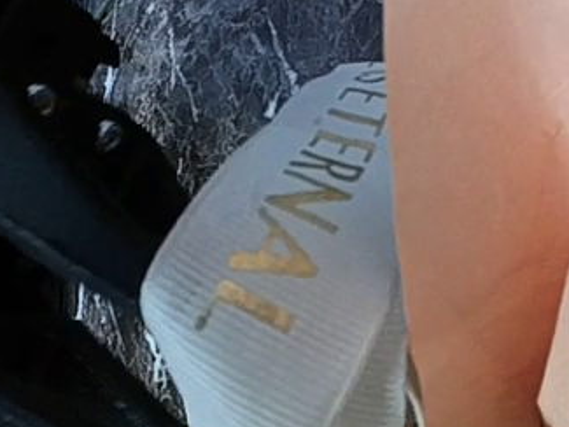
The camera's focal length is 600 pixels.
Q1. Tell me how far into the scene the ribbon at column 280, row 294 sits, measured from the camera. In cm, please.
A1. 7.3 cm

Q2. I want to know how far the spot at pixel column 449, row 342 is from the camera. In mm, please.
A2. 70 mm

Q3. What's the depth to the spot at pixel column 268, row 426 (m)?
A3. 0.069 m

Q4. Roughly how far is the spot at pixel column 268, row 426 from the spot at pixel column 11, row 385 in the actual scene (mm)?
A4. 39 mm

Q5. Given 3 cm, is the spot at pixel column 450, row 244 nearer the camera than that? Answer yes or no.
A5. no

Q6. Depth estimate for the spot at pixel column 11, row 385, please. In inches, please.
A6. 3.1 in

